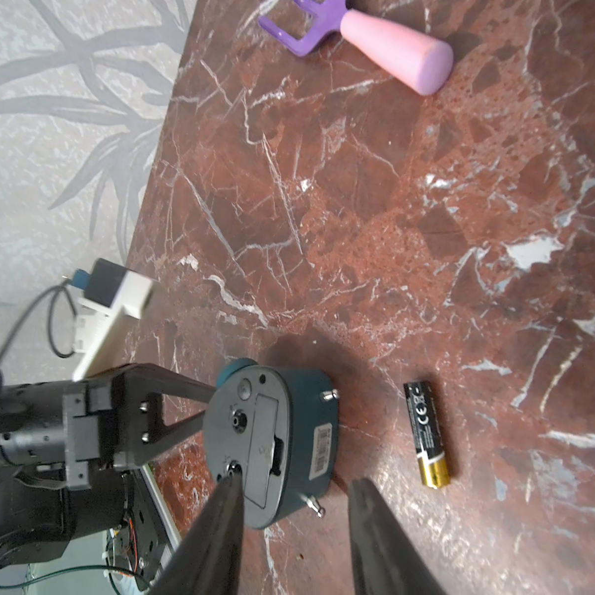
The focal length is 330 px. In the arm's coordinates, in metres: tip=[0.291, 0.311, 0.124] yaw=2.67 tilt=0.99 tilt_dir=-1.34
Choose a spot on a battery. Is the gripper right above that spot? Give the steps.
Battery: at (431, 455)
Spot straight below the gripper: (444, 445)
Gap right in the picture ≈ -0.005 m
Gap up in the picture ≈ -0.005 m
Picture right, in the arm's axes = (cos(yaw), sin(yaw)) = (cos(2.67), sin(2.67)) = (-0.891, 0.454)
Picture up, in the arm's axes = (-sin(yaw), cos(yaw)) = (-0.454, -0.891)
Move = gap right × picture right + gap up × picture up = -0.005 × (-0.891, 0.454) + (-0.005) × (-0.454, -0.891) = (0.007, 0.002) m
Goal = tip + move = (0.291, 0.311) + (0.007, 0.002) = (0.298, 0.313) m
Distance to move = √(0.007² + 0.002²) = 0.007 m
Lined up (within 0.02 m)? 0.007 < 0.02, so yes
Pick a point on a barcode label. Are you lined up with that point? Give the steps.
Barcode label: at (322, 432)
Spot straight below the gripper: (444, 445)
Gap right in the picture ≈ -0.068 m
Gap up in the picture ≈ 0.000 m
Picture right, in the arm's axes = (cos(yaw), sin(yaw)) = (cos(2.67), sin(2.67)) = (-0.891, 0.454)
Picture up, in the arm's axes = (-sin(yaw), cos(yaw)) = (-0.454, -0.891)
Move = gap right × picture right + gap up × picture up = -0.068 × (-0.891, 0.454) + 0.000 × (-0.454, -0.891) = (0.061, -0.031) m
Goal = tip + move = (0.291, 0.311) + (0.061, -0.031) = (0.352, 0.280) m
Distance to move = √(0.061² + (-0.031)²) = 0.068 m
Lined up (within 0.02 m)? 0.068 ≥ 0.02, so no
